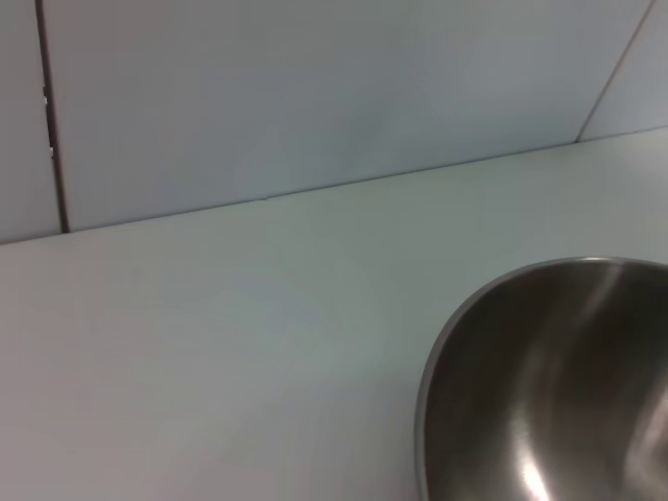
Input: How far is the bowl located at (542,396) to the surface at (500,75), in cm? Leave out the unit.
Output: 23.1
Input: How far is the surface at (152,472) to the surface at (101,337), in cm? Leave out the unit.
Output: 7.4
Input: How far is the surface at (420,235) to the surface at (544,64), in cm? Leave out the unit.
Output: 15.2
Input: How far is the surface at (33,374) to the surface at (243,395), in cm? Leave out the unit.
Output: 9.2
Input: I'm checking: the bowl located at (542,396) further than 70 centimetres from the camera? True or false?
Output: false
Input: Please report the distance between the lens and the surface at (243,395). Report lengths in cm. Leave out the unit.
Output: 29.5
